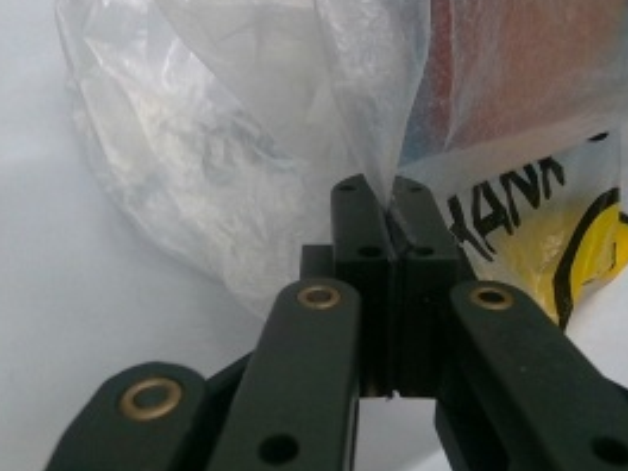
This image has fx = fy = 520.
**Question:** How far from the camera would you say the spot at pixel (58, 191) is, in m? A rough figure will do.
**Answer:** ~0.20 m

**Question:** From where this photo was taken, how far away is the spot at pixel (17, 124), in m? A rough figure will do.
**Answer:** ~0.22 m

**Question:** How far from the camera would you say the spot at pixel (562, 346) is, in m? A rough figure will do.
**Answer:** ~0.07 m

